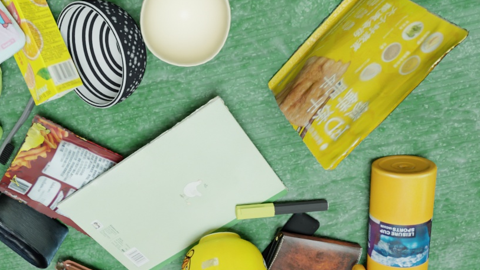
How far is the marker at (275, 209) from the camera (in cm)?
72.4
